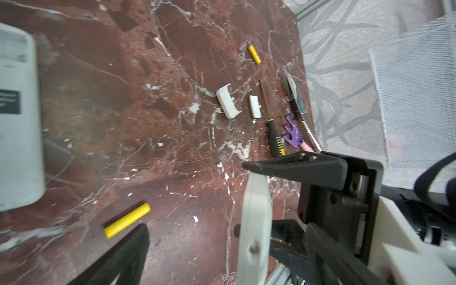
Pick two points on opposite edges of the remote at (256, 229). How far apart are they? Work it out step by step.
True size ≈ 1.7 cm
Opposite edges: (240, 228), (271, 230)
Size in pixels = √((271 − 240)² + (230 − 228)²) = 31 px
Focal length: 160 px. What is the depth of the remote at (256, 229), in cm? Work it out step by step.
Depth = focal length × true size ÷ size in pixels = 160 × 1.7 ÷ 31 = 8.8 cm
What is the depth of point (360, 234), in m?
0.120
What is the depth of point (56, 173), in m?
0.144
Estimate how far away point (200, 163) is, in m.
0.251
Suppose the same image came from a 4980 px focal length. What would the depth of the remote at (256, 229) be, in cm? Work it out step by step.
Depth = focal length × true size ÷ size in pixels = 4980 × 1.7 ÷ 31 = 273.1 cm
